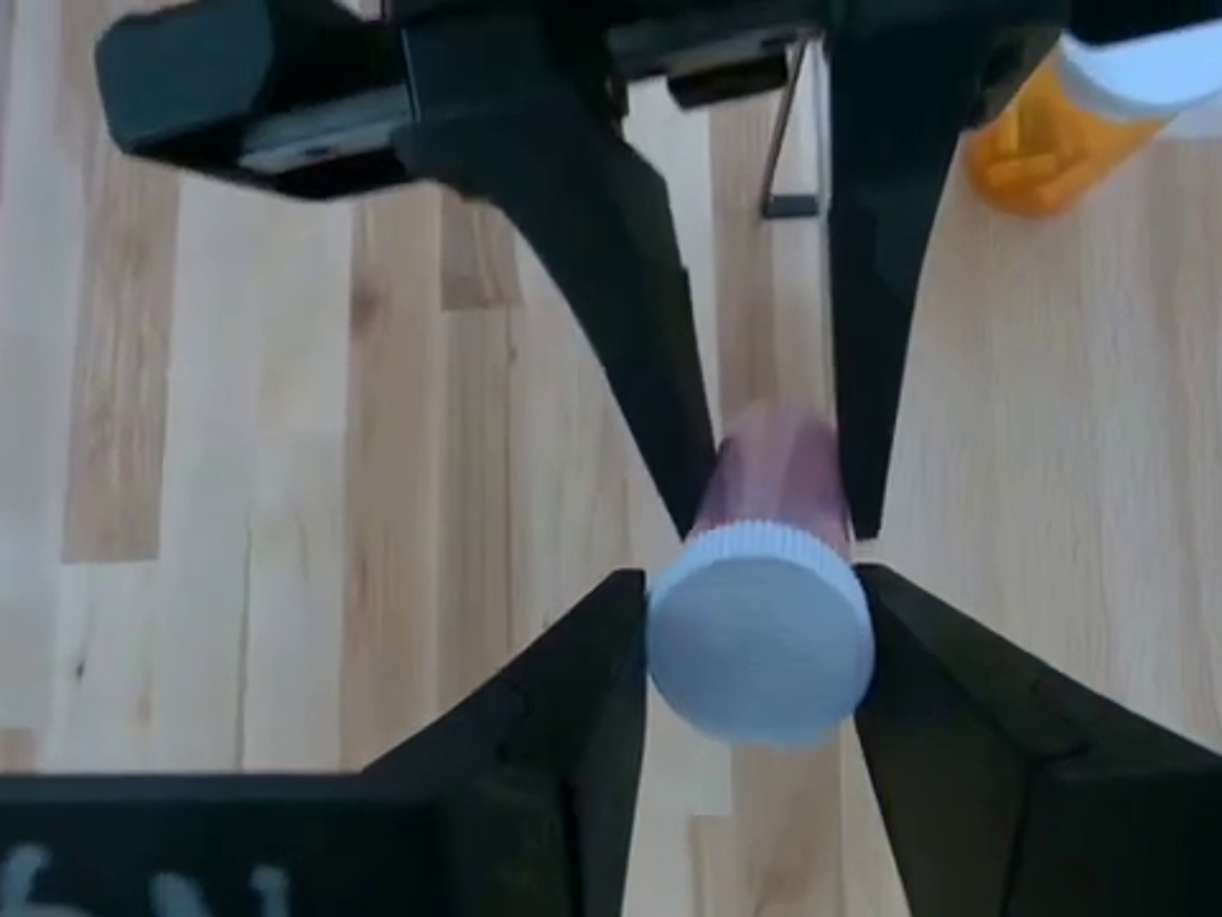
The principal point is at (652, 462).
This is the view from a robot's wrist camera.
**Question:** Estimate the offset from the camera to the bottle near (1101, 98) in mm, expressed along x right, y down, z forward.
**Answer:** 95, -79, 177

